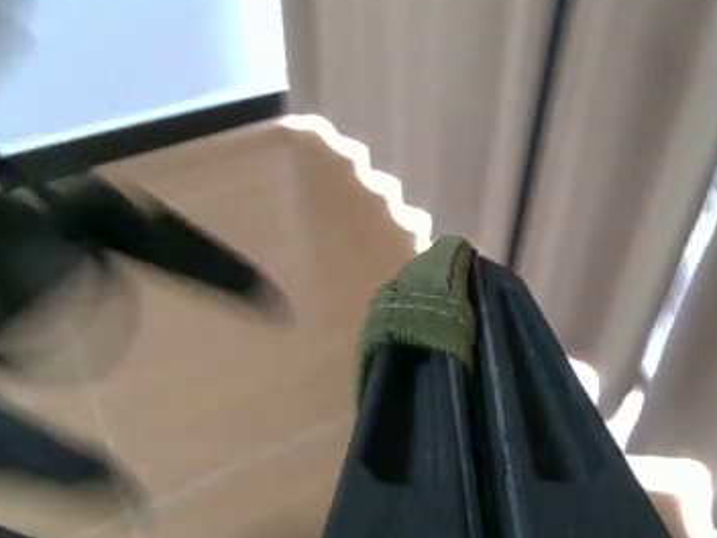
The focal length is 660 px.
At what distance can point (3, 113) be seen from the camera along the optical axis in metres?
1.689

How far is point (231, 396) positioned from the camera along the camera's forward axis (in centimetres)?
121.3

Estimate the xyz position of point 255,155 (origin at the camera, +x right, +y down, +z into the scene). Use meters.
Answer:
(-0.270, -0.296, 1.809)

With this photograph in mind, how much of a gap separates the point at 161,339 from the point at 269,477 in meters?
0.402

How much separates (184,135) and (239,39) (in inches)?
11.94

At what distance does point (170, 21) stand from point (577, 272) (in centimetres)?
125.2

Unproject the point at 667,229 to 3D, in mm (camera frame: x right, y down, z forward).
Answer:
(416, -53, 870)

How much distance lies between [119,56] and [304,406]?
3.548ft

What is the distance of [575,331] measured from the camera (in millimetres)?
1120

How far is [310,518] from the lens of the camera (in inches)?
40.22

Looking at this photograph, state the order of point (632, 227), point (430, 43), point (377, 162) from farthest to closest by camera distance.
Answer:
point (377, 162) → point (430, 43) → point (632, 227)

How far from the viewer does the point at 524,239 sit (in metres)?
1.151

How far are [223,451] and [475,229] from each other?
62.3 centimetres

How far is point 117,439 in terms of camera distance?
1161 mm

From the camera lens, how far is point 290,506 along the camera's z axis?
103.8 centimetres

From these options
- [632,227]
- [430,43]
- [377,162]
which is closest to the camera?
[632,227]

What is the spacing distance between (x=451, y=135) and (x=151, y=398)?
72.5 centimetres

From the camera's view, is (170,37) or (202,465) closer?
(202,465)

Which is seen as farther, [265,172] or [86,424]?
[265,172]

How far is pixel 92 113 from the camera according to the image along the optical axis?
179.5cm

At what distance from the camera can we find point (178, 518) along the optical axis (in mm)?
1039

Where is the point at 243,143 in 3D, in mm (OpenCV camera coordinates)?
(-310, -337, 1856)

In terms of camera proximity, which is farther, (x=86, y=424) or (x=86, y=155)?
(x=86, y=155)
